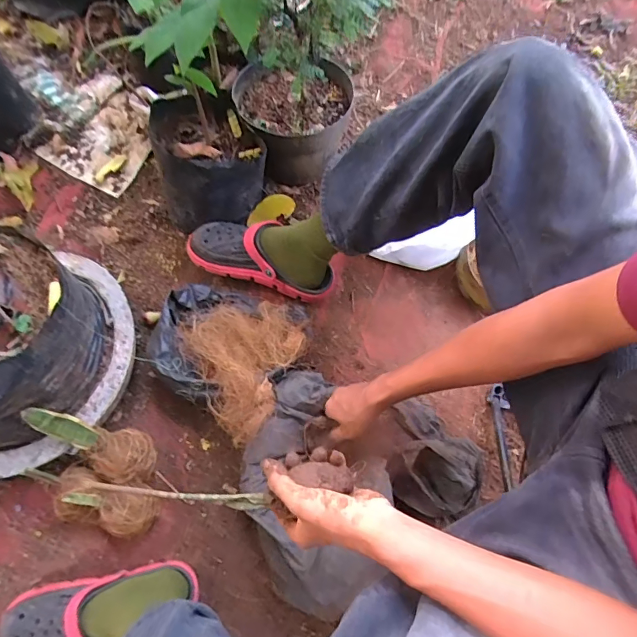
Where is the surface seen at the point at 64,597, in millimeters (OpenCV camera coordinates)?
(-345, 379, 600)

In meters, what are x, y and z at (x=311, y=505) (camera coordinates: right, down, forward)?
(-0.006, 0.171, 0.402)

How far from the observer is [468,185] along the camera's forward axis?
518mm

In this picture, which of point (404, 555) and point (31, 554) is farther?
point (31, 554)

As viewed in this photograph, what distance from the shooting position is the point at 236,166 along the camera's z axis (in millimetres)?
707

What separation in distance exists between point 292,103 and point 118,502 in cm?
71.6

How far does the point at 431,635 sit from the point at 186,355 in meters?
0.487

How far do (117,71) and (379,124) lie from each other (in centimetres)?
77.7

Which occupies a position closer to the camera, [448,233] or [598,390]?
[598,390]

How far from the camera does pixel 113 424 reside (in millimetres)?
721

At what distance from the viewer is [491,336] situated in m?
0.424

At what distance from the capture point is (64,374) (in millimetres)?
618

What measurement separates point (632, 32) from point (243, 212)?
0.938 meters

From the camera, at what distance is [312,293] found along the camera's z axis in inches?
29.83

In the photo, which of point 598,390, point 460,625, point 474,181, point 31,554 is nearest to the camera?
point 460,625

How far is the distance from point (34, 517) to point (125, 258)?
18.09 inches

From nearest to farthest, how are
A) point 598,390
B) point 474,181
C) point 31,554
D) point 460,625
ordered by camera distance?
point 460,625 → point 598,390 → point 474,181 → point 31,554

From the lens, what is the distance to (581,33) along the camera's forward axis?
3.204 ft

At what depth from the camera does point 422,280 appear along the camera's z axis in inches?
31.26

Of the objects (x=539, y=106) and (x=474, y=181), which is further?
(x=474, y=181)

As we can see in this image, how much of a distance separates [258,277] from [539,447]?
49.6cm

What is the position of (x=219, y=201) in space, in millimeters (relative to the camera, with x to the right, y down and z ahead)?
(-171, -200, 758)

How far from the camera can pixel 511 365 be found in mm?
429
